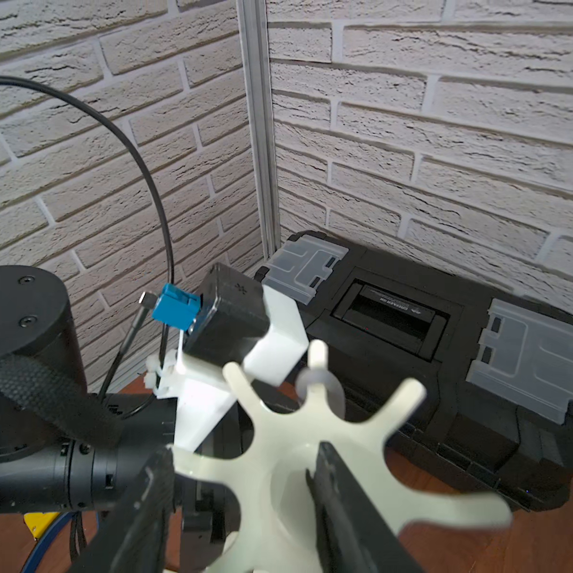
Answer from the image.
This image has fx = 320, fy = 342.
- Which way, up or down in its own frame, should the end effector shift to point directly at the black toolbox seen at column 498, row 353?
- down
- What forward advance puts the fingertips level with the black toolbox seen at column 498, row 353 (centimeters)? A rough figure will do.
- 23 centimeters
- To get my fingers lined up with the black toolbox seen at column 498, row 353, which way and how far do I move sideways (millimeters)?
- 279 millimeters to the right
